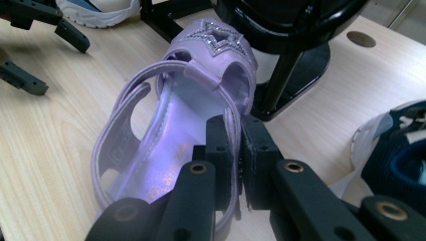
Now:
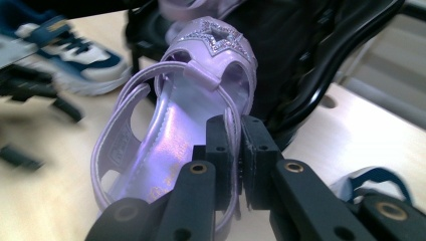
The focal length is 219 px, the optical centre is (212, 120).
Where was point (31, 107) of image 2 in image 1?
[38, 37]
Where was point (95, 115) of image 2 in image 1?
[104, 46]
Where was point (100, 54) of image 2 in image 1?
out of view
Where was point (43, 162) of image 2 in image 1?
[51, 87]
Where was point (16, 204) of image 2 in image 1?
[25, 123]
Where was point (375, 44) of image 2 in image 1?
out of view
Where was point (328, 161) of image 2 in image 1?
[363, 99]
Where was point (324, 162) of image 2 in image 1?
[358, 100]
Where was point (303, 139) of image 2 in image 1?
[335, 76]
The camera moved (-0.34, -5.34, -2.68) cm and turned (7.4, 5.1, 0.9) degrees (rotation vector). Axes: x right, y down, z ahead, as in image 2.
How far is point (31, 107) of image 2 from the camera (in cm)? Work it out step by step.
In image 1: (38, 37)
Lens distortion: small
Without the rotation = (38, 37) rotated by (-7.4, -5.1, -0.9) degrees = (11, 66)
Disparity in y = 66 - 107 = -41 px
Pixels from centre = 66 - 120 = -54 px
Depth = (focal length × move down - pixels from centre × move ahead) / disparity = (219 × (-5.34) - (-54) × (-2.68)) / (-41) = (-1169.46 - 144.72) / (-41) = -1314.18 / (-41) = 32.1 cm
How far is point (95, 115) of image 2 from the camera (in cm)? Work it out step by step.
In image 1: (104, 46)
Lens distortion: small
Without the rotation = (104, 46) rotated by (-7.4, -5.1, -0.9) degrees = (82, 75)
Disparity in y = 75 - 115 = -40 px
Pixels from centre = 75 - 120 = -45 px
Depth = (focal length × move down - pixels from centre × move ahead) / disparity = (219 × (-5.34) - (-45) × (-2.68)) / (-40) = (-1169.46 - 120.6) / (-40) = -1290.06 / (-40) = 32.3 cm
